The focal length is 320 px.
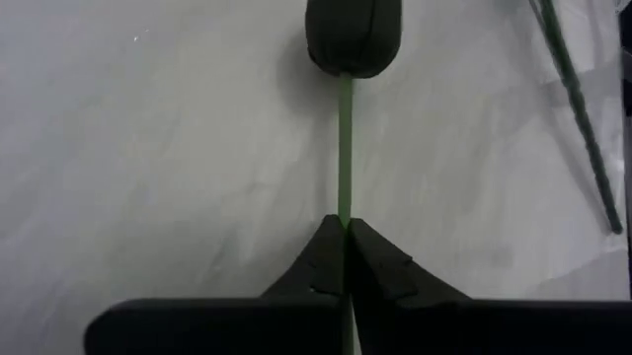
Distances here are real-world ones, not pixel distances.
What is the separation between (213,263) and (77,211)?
0.038 meters

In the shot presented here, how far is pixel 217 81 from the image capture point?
0.344 feet

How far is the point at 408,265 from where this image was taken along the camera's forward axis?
7.2 cm

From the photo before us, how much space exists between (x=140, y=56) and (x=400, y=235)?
0.343 feet

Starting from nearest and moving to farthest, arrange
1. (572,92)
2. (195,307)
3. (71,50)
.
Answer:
(195,307) → (71,50) → (572,92)

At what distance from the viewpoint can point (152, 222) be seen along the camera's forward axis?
89mm

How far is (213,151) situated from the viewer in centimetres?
9.9

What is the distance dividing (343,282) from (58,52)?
0.100 meters

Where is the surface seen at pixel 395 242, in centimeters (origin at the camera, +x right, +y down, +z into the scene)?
(2.8, 2.2, 11.5)

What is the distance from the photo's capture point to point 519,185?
0.478ft

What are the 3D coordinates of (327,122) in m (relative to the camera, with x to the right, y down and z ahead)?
(0.003, -0.021, 0.116)

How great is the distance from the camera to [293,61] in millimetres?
117

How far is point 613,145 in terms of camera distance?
181 mm

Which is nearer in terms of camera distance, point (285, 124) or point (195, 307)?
point (195, 307)

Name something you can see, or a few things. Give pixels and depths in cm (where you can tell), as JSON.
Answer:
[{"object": "blackish bud", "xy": [353, 36], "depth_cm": 9.1}, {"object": "thin green stem", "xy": [345, 201]}]

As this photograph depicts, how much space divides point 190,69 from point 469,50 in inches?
5.10

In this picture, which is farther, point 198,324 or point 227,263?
point 227,263

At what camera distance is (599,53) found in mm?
199
